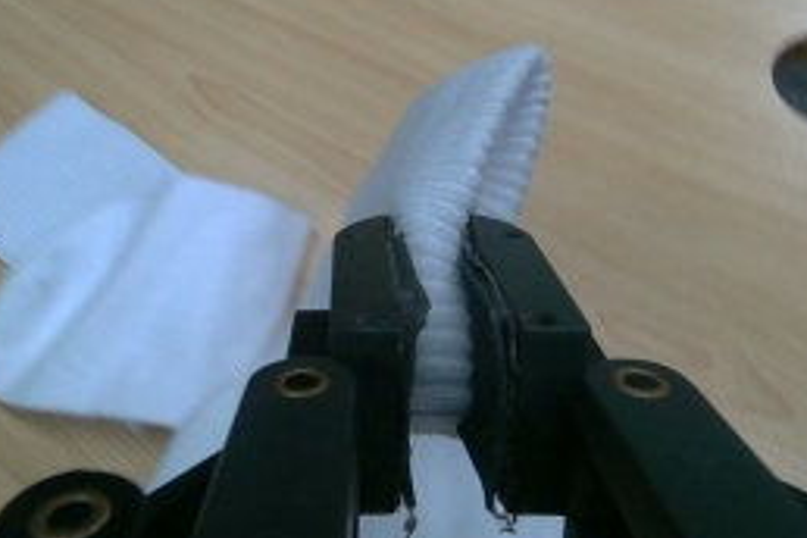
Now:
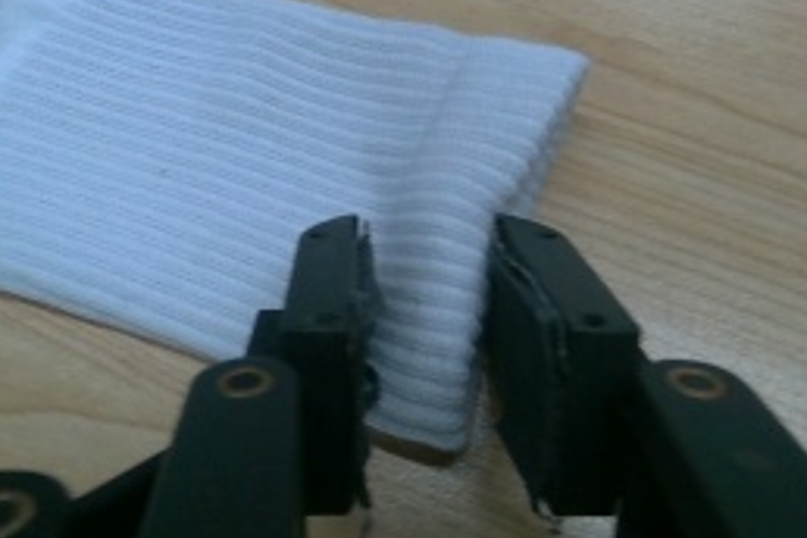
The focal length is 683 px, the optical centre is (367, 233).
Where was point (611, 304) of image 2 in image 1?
on the gripper
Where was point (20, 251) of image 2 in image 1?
out of view
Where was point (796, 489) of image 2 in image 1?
on the gripper
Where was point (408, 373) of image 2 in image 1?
moved
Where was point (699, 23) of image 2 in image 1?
out of view
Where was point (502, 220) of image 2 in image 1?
on the gripper
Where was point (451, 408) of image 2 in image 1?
moved
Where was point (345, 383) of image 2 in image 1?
on the gripper
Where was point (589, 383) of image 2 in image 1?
on the gripper
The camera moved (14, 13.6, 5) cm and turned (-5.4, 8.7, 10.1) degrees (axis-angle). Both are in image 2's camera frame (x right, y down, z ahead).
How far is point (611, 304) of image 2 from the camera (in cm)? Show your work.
Match in image 1: it moves with the camera, so can't triangulate
Depth by eye ≈ 7.3 cm
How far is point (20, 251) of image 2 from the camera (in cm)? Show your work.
Match in image 1: out of view, so can't triangulate
Depth by eye ≈ 12.4 cm
